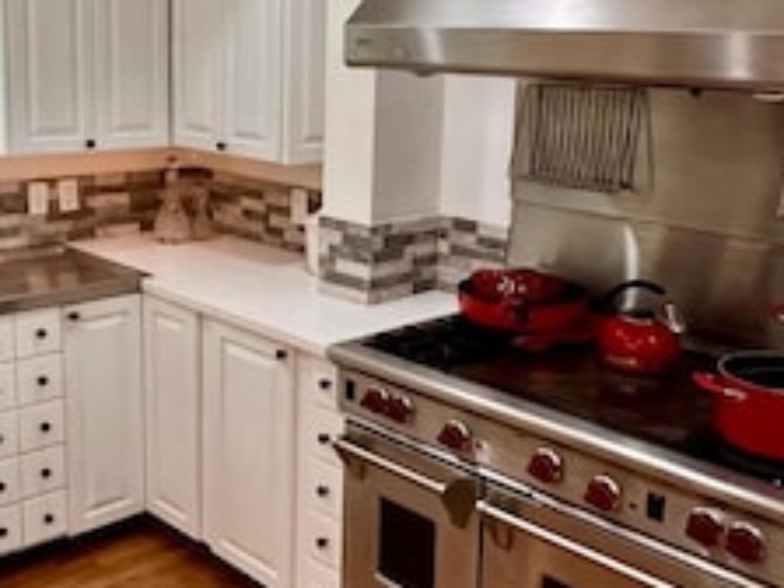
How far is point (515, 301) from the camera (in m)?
2.600
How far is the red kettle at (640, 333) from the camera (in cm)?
238.9
